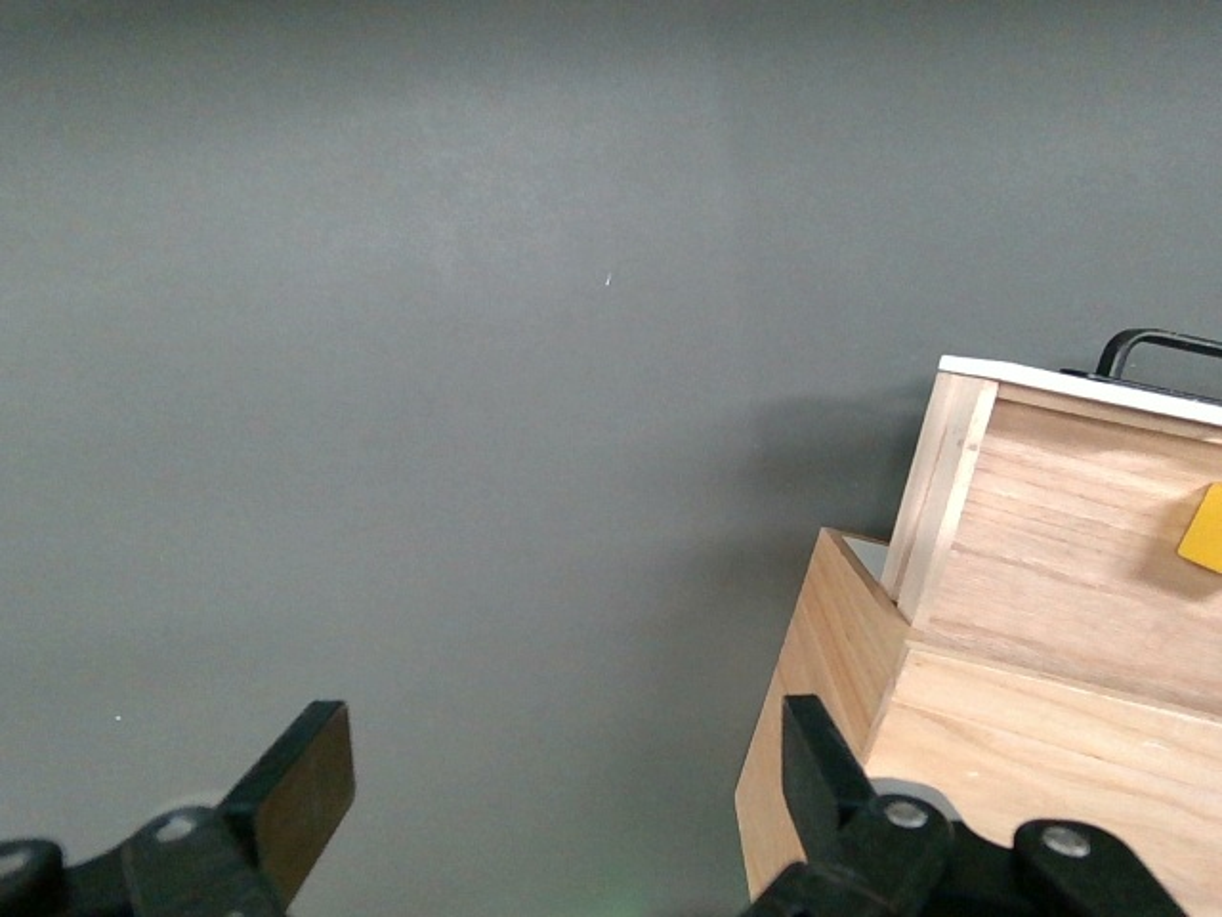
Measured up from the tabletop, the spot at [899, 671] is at 8.2 in.
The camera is 22.3 in above the tabletop.
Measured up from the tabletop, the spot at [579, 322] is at 0.0 in.
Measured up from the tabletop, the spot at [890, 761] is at 8.3 in.
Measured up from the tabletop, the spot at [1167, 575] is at 4.9 in.
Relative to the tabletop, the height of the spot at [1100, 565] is 4.8 in.
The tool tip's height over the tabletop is 16.7 in.
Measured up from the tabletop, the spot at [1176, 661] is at 5.0 in.
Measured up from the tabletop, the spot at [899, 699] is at 8.3 in.
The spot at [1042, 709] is 8.3 in above the tabletop.
